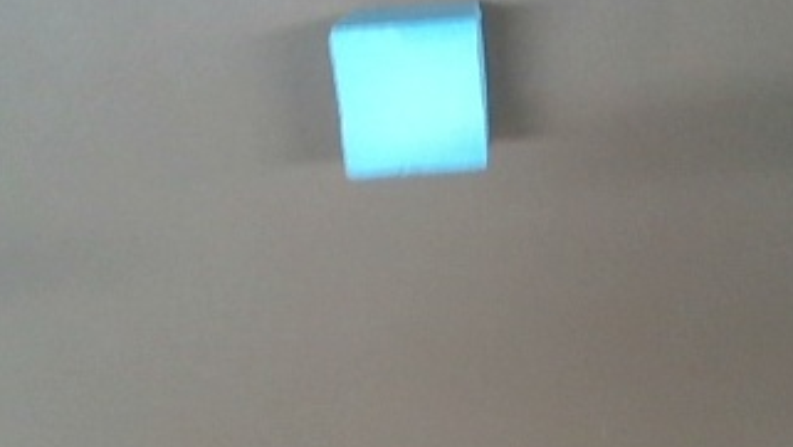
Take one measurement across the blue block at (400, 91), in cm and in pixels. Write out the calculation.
Actual span ≈ 6.0 cm
Endpoints: (338, 96), (486, 85)
Span in the image = √((486 − 338)² + (96 − 85)²) = 148 px
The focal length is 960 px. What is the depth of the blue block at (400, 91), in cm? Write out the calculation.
Depth = focal length × actual span / span in the image = 960 × 6.0 / 148 = 38.9 cm
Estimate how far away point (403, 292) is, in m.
0.482
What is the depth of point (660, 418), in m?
0.504
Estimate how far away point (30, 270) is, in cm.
48.1
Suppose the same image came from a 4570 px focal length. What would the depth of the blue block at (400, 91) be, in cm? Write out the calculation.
Depth = focal length × actual span / span in the image = 4570 × 6.0 / 148 = 185.3 cm
